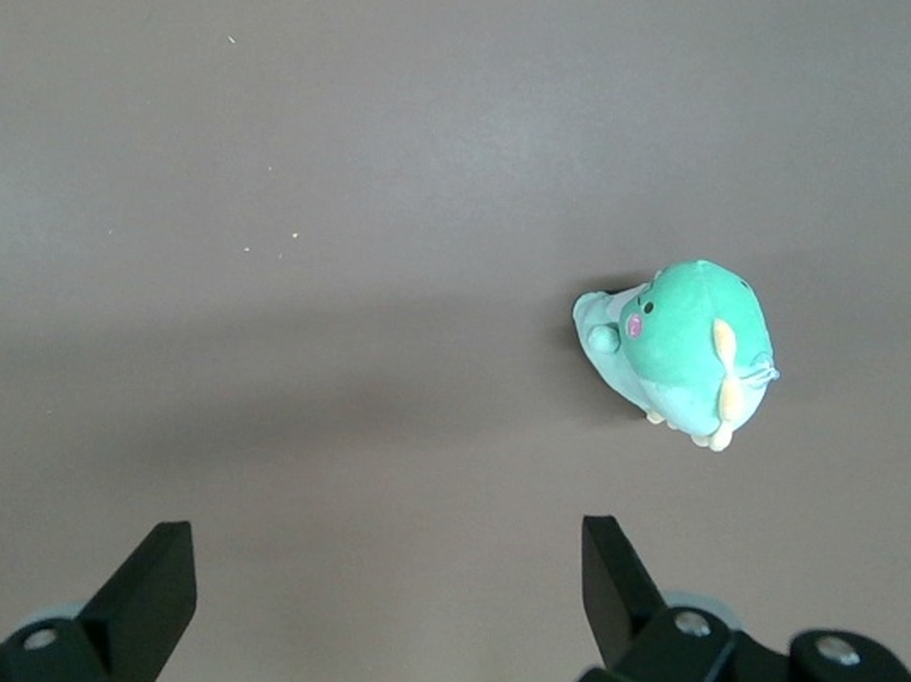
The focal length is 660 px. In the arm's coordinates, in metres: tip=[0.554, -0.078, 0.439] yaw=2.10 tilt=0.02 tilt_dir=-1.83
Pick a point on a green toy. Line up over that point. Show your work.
Green toy: at (679, 343)
Where the gripper would land: (423, 307)
Error right in the picture ~ 0.170 m
Error up in the picture ~ -0.004 m
Picture right, in the arm's axes = (cos(yaw), sin(yaw)) = (cos(2.10), sin(2.10)) = (-0.505, 0.863)
Picture up, in the arm's axes = (-sin(yaw), cos(yaw)) = (-0.863, -0.505)
Move = error right * picture right + error up * picture up = 0.170 * (-0.505, 0.863) + (-0.004) * (-0.863, -0.505) = (-0.082, 0.149) m
Target = tip + move = (0.554, -0.078) + (-0.082, 0.149) = (0.472, 0.071) m
Distance to move = sqrt((-0.082)**2 + 0.149**2) = 0.170 m
Lined up already (within 0.02 m)? 0.170 >= 0.02, so no
